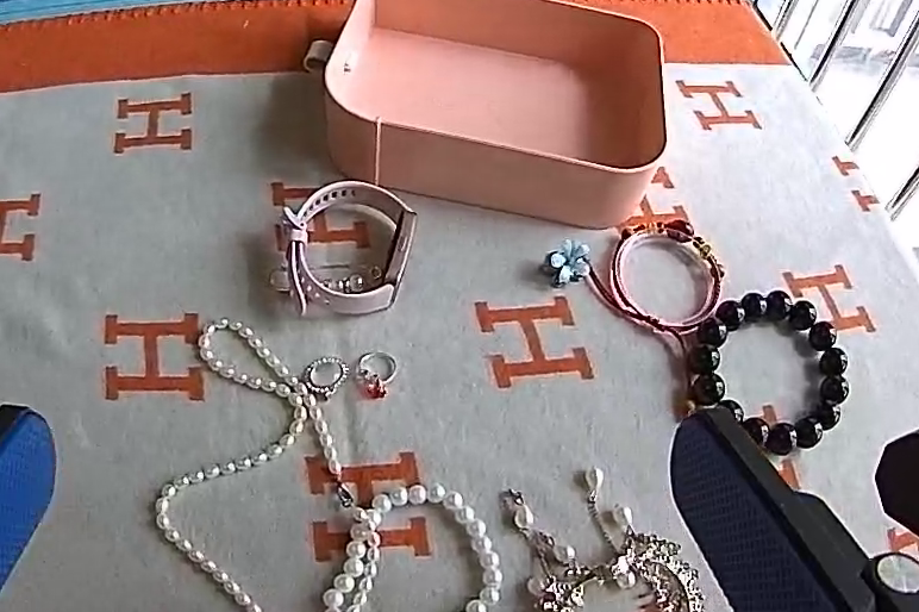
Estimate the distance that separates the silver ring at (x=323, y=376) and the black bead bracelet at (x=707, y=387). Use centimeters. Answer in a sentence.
I get 17.4 centimetres.
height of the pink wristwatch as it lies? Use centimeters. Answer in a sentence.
Its top is 2.7 centimetres up.
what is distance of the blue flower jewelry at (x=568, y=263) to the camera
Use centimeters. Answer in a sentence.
Its depth is about 33.7 centimetres.
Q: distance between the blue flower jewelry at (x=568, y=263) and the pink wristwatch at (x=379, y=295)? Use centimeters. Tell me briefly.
About 9.3 centimetres, straight-line.
